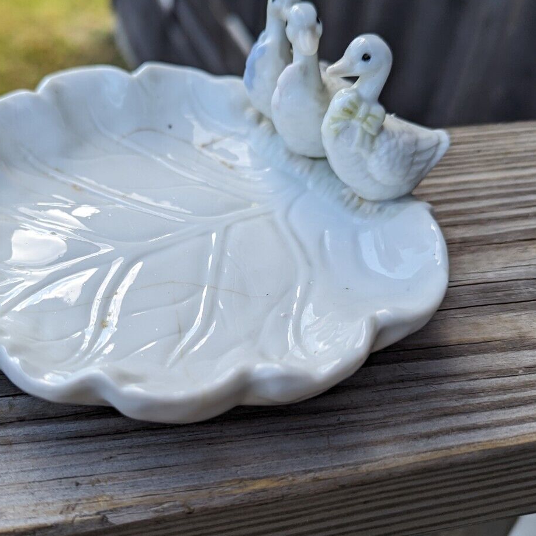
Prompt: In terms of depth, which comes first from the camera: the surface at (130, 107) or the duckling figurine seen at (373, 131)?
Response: the duckling figurine seen at (373, 131)

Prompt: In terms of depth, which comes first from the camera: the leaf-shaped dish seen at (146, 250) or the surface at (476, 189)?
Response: the leaf-shaped dish seen at (146, 250)

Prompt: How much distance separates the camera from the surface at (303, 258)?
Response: 32.1 centimeters

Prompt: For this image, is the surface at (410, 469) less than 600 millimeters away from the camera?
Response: yes

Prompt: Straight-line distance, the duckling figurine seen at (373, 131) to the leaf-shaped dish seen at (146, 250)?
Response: 8.0 centimeters

